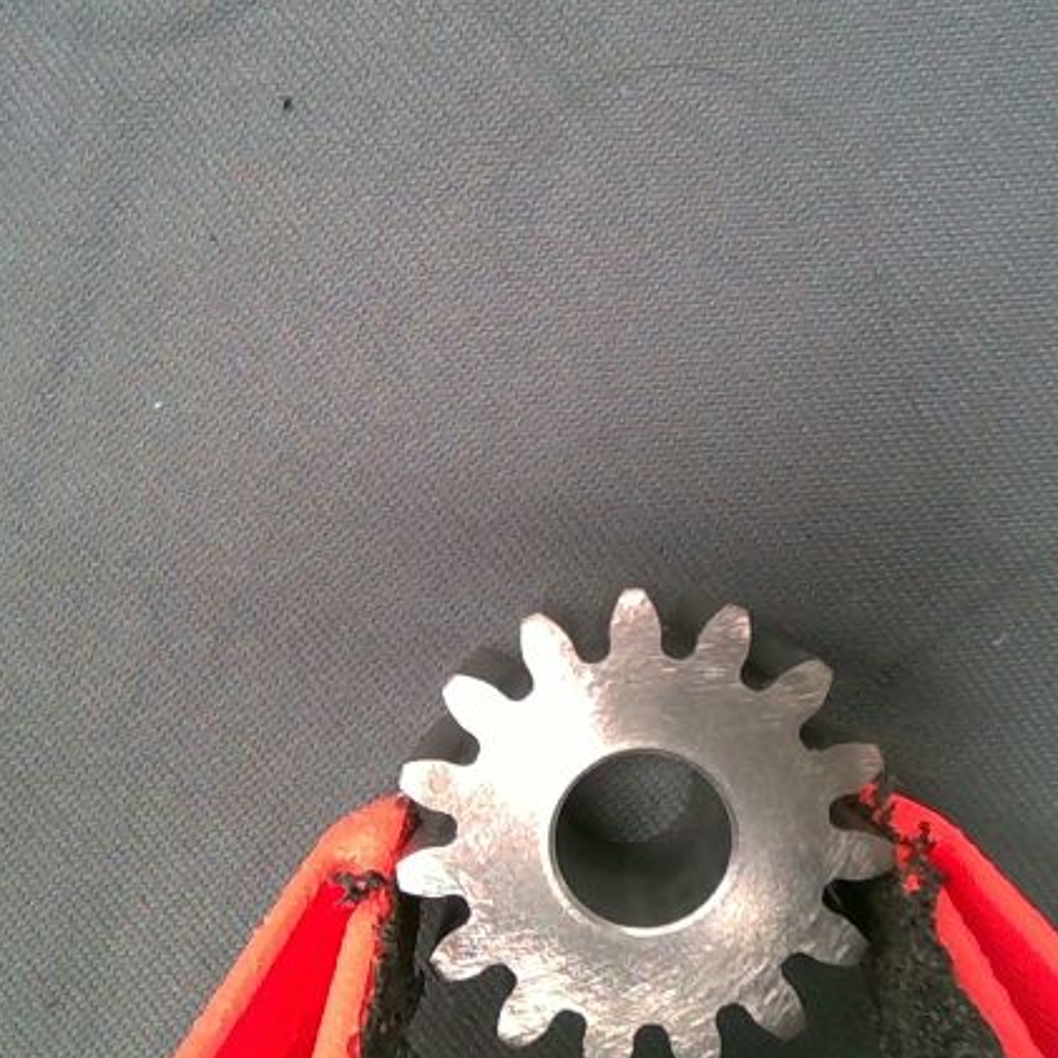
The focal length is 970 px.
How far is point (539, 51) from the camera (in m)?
0.106
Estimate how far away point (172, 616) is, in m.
0.107
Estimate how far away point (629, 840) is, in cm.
9.3
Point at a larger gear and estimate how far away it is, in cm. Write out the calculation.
Location: (669, 973)
Edge pixels: (637, 591), (648, 1023)
Size in pixels = sqrt((648 - 637)**2 + (1023 - 591)**2) = 432 px
True size ~ 3.6 cm
Distance = focal length * true size / size in pixels = 970 * 3.6 / 432 = 8.1 cm
